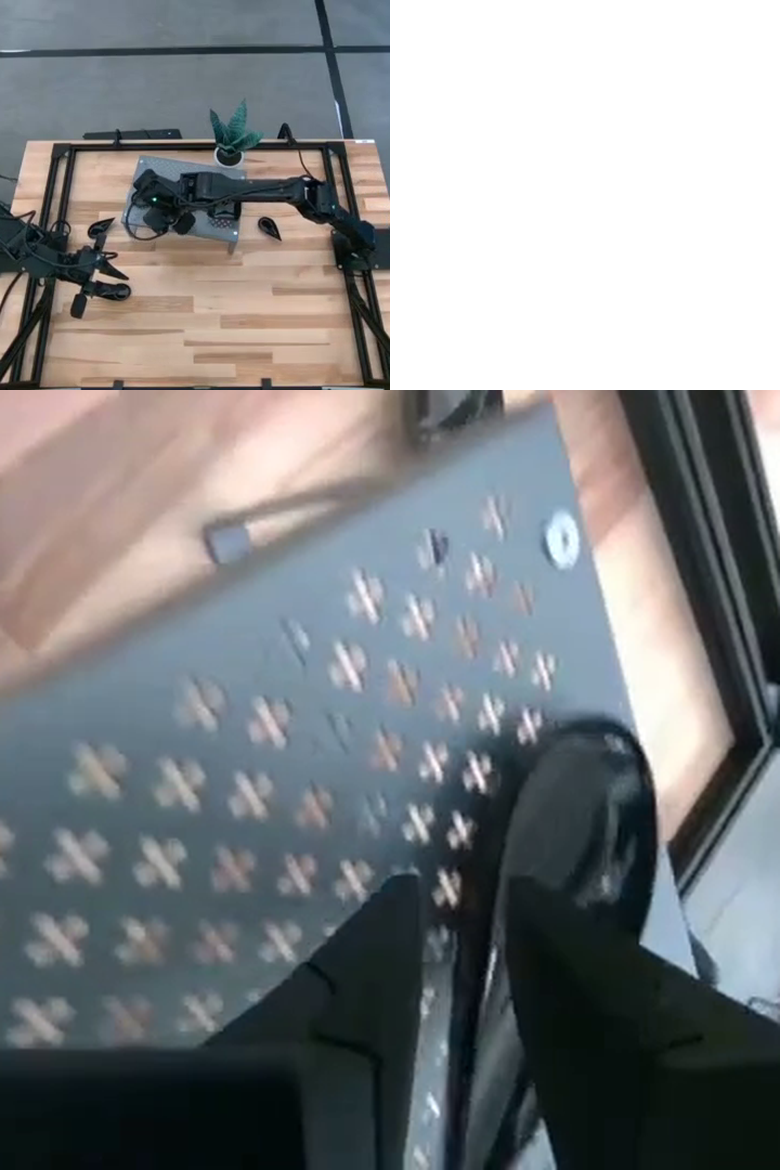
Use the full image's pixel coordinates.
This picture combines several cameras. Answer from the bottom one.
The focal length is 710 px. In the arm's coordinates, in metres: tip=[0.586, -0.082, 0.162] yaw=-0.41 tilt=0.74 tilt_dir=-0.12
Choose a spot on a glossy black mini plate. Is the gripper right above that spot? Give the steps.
Glossy black mini plate: pixel (582, 813)
Where the gripper would land: (393, 878)
Error right in the picture ≈ 0.043 m
Error up in the picture ≈ 0.008 m
Picture right, in the arm's axes = (cos(yaw), sin(yaw)) = (cos(-0.41), sin(-0.41)) = (0.917, -0.399)
Picture up, in the arm's axes = (-sin(yaw), cos(yaw)) = (0.399, 0.917)
Move = error right · picture right + error up · picture up = 0.043 · (0.917, -0.399) + 0.008 · (0.399, 0.917) = (0.043, -0.010) m
New position = tip + move = (0.586, -0.082) + (0.043, -0.010) = (0.629, -0.092) m
Distance to move = √(0.043² + (-0.010)²) = 0.044 m
Lined up (within 0.02 m)? 0.044 ≥ 0.02, so no
